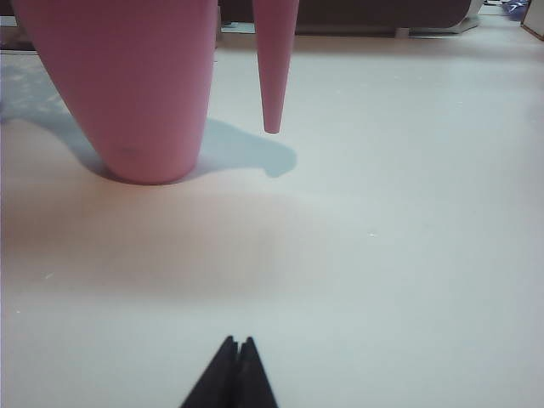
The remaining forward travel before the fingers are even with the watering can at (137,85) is 192 millimeters.
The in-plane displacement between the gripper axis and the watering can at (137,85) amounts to 86 millimeters to the left and 15 millimeters up.
